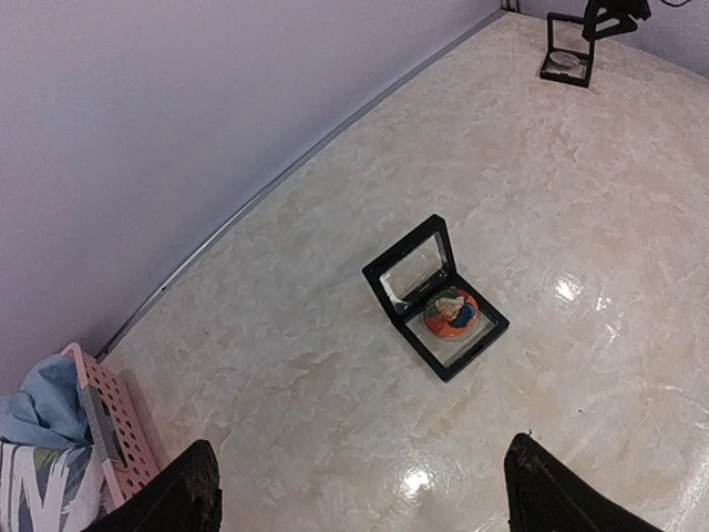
The camera sees pixel <101, 71> at a depth of 287mm.
The camera sees pixel <150, 197> at a depth of 394mm.
The camera sees pixel <196, 368> at a depth of 361mm.
